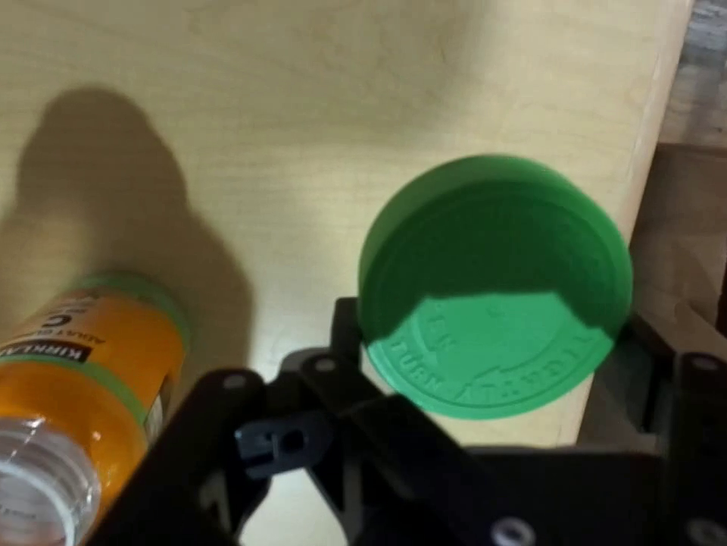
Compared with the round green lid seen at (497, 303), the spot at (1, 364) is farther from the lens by 89 mm.
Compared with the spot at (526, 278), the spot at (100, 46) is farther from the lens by 195 mm.
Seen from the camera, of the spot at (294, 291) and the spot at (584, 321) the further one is the spot at (294, 291).
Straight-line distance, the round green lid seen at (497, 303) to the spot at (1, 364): 204 mm.
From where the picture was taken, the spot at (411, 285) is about 137 mm away.
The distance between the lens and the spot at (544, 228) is 132 mm.
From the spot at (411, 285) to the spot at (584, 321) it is 47 mm.
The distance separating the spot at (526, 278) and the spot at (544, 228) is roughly 14 mm.
